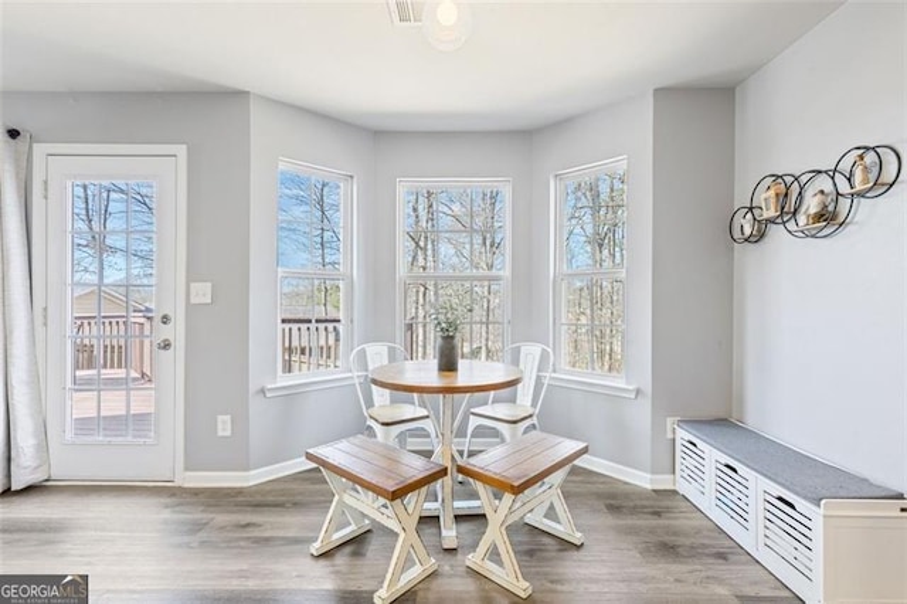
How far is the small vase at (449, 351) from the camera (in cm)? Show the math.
Endpoints: (447, 335), (447, 372)
Real size: about 20.9 cm
Size in the image = 372 - 335 = 37 px
Focal length: about 430 px
Depth = focal length * real size / size in the image = 430 * 20.9 / 37 = 242.9 cm
